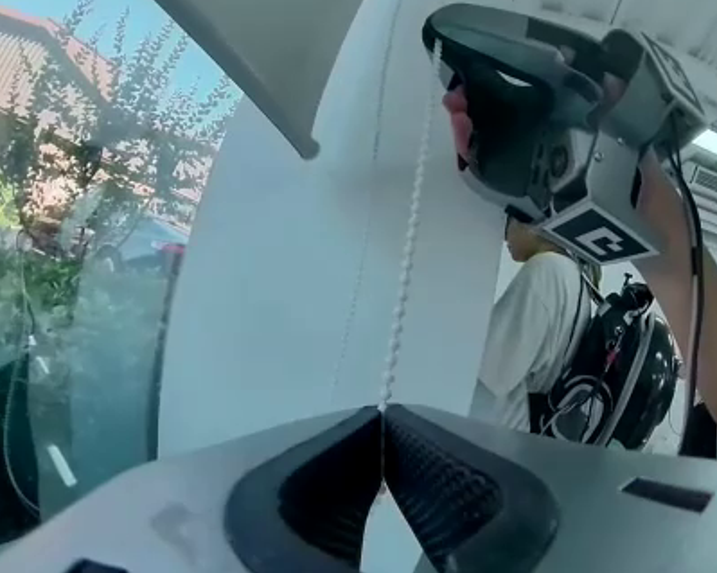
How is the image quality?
The picture is somewhat soft, with a cool bluish-green tint and daylight coming in from the left.
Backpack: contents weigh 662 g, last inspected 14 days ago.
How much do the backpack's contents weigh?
662 g
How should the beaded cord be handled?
Grip it firmly and pull gently.
How much more distant than the point at (275, 52) is the point at (216, 162)? (Unit: cm)
15.7 cm
Find which of the point at (459, 70) and the backpack seen at (620, 363) lies farther from the camera.
the backpack seen at (620, 363)
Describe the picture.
A gripper's dark jaws close on a white beaded cord beside a pale blind and a window, while a second hand-held device and a person wearing a backpack are seen on the right.
